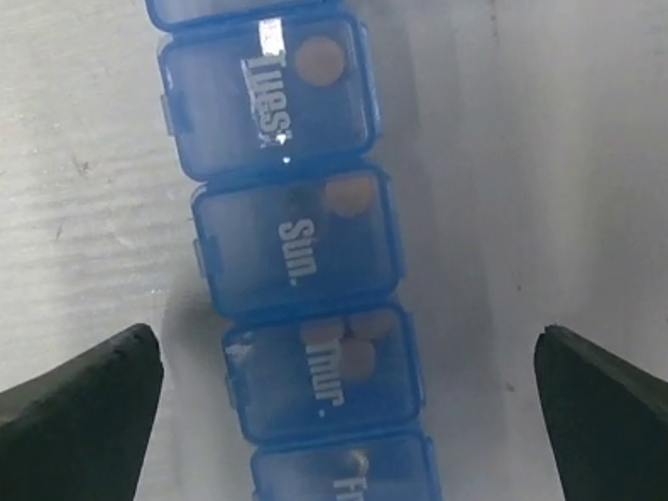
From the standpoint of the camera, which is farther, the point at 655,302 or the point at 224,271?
the point at 655,302

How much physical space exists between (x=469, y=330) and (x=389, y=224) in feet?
0.14

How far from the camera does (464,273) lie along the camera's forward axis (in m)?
0.15

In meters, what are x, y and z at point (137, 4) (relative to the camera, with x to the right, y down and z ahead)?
(-0.042, -0.053, 0.144)

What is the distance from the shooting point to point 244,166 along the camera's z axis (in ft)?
0.42

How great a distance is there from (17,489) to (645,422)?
8.8cm

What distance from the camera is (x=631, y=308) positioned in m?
0.15

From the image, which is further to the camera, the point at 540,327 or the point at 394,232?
the point at 540,327

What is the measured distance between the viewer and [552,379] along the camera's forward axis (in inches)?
5.43

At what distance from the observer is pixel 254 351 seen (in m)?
0.14

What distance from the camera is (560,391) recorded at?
0.13 metres

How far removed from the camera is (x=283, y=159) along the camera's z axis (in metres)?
0.13

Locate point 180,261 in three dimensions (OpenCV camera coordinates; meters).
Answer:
(-0.036, 0.003, 0.155)

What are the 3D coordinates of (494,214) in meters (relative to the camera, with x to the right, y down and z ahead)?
(0.037, -0.008, 0.151)

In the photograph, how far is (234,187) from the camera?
13.0 centimetres

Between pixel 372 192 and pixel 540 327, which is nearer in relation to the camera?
pixel 372 192

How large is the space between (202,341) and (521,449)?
0.08 meters

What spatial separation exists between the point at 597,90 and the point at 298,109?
0.07 meters

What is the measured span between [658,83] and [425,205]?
0.192 feet

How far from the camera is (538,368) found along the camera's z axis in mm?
148

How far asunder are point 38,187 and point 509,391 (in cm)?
12.1
